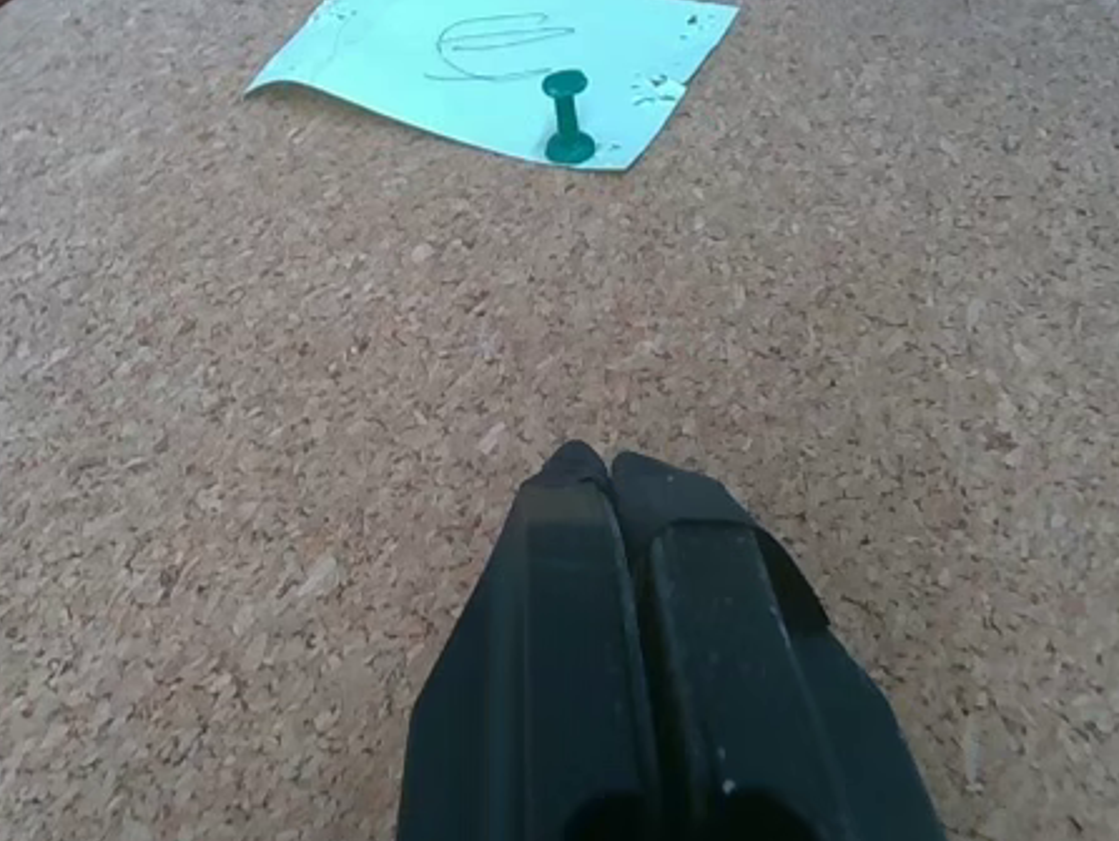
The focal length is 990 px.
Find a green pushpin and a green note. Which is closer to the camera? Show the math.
Green pushpin: pixel (570, 124), depth: about 15.0 cm
Green note: pixel (487, 41), depth: about 17.6 cm
Compare the depths: 15.0 < 17.6
Closer: green pushpin
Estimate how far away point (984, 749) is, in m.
0.088
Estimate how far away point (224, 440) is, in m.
0.121
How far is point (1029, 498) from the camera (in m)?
0.104
